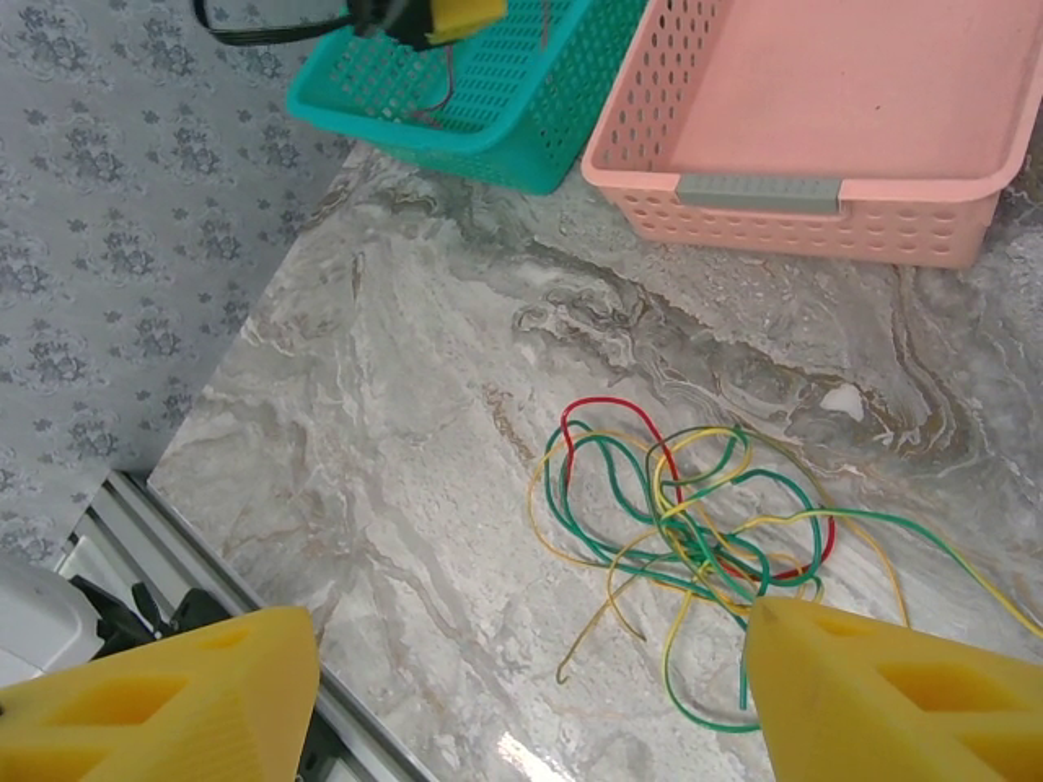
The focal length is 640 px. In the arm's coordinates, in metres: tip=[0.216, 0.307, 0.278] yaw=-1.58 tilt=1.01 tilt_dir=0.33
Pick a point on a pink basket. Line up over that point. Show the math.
Pink basket: pixel (856, 129)
Spot straight below the gripper: (794, 691)
Offset right in the image: about 0.101 m
Offset up in the image: about 0.306 m
Image right, in the arm's axes = (cos(yaw), sin(yaw)) = (cos(-1.58), sin(-1.58)) = (-0.009, -1.000)
Image up, in the arm's axes = (-sin(yaw), cos(yaw)) = (1.000, -0.009)
Move = offset right * image right + offset up * image up = 0.101 * (-0.009, -1.000) + 0.306 * (1.000, -0.009) = (0.305, -0.104) m
Goal = tip + move = (0.216, 0.307) + (0.305, -0.104) = (0.521, 0.203) m
Length of the move = sqrt(0.305^2 + (-0.104)^2) = 0.322 m
Lined up before the move (within 0.02 m)? 0.322 >= 0.02, so no
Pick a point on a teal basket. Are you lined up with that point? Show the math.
Teal basket: pixel (519, 114)
Spot straight below the gripper: (794, 691)
Offset right in the image: about -0.075 m
Offset up in the image: about 0.310 m
Image right, in the arm's axes = (cos(yaw), sin(yaw)) = (cos(-1.58), sin(-1.58)) = (-0.009, -1.000)
Image up, in the arm's axes = (-sin(yaw), cos(yaw)) = (1.000, -0.009)
Move = offset right * image right + offset up * image up = -0.075 * (-0.009, -1.000) + 0.310 * (1.000, -0.009) = (0.311, 0.072) m
Goal = tip + move = (0.216, 0.307) + (0.311, 0.072) = (0.527, 0.379) m
Length of the move = sqrt(0.311^2 + 0.072^2) = 0.319 m
Lined up (within 0.02 m)? 0.319 >= 0.02, so no
